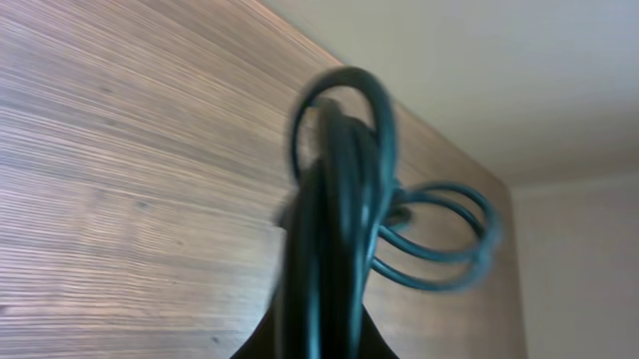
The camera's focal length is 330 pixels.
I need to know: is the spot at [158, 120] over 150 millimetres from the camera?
yes
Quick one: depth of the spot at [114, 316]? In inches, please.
9.7 inches or so.
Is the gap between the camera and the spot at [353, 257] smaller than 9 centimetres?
yes
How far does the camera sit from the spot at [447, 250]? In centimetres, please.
The camera is 60.4 centimetres from the spot at [447, 250].
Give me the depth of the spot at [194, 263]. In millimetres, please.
Approximately 295 millimetres.
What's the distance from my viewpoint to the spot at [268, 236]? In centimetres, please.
Maybe 35.3 centimetres.
